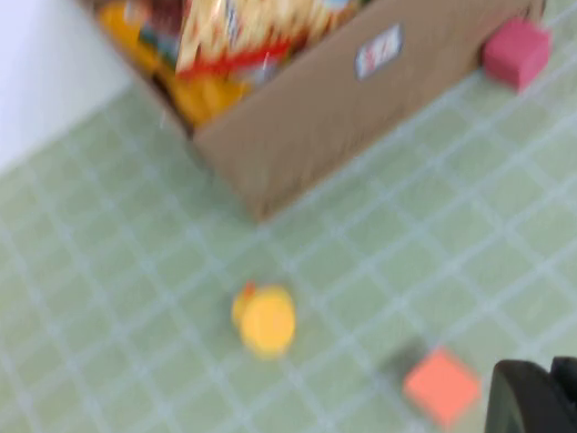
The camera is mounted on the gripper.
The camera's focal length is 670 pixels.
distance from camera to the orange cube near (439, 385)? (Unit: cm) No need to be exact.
43 cm.
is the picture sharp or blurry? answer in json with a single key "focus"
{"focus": "blurry"}
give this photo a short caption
cardboard box and small toys on a green tiled surface
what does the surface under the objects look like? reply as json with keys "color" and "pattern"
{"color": "green", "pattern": "grid of squares with lighter lines"}
